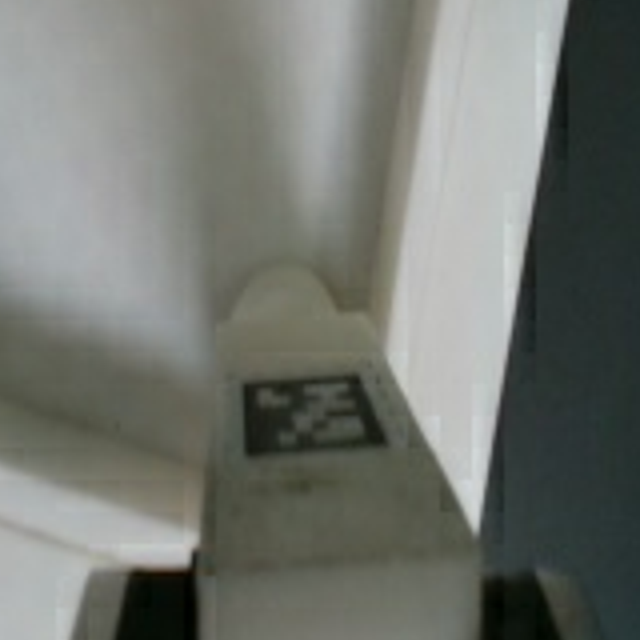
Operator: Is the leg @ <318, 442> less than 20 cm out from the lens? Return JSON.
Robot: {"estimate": true}
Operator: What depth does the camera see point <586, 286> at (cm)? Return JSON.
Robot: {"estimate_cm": 17.5}
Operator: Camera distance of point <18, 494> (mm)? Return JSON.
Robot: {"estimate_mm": 132}
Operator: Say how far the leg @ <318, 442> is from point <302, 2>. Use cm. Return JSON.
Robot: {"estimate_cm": 9.1}
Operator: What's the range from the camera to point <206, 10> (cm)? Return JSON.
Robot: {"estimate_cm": 15.0}
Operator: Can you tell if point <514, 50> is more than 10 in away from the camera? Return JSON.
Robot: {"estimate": false}
